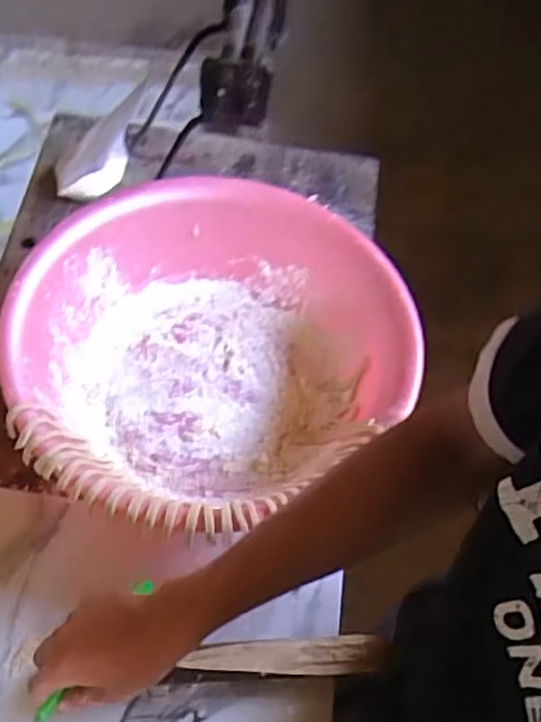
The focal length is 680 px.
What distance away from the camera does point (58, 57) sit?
220.2 centimetres

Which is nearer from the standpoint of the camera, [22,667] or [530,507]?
[530,507]

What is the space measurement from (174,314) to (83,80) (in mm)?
1689

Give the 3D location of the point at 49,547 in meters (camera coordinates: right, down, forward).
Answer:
(-0.228, 0.190, 0.655)

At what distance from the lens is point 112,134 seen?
3.195 ft

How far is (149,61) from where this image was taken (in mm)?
2159

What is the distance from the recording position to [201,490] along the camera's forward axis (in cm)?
71.9

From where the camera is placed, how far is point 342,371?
0.787 m

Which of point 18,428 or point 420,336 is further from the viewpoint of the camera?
point 420,336

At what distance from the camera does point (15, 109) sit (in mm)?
2295

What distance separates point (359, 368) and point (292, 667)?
32.9 centimetres

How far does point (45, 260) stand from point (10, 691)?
0.441 meters

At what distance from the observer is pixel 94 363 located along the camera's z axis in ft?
2.596

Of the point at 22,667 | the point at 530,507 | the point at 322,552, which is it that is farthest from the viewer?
the point at 22,667

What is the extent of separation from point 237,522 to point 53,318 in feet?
1.060

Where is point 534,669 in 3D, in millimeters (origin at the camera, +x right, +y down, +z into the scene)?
(139, 165, 355)

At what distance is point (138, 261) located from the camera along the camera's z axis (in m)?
0.826

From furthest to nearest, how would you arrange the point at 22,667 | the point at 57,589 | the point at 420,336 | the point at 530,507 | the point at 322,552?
the point at 420,336 → the point at 57,589 → the point at 22,667 → the point at 322,552 → the point at 530,507

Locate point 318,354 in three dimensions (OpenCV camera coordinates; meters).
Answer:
(0.051, -0.002, 0.819)

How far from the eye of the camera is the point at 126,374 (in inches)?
30.84

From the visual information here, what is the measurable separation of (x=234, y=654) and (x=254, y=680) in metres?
0.033

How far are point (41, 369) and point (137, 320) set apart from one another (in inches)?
7.08

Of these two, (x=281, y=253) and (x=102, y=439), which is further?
(x=281, y=253)
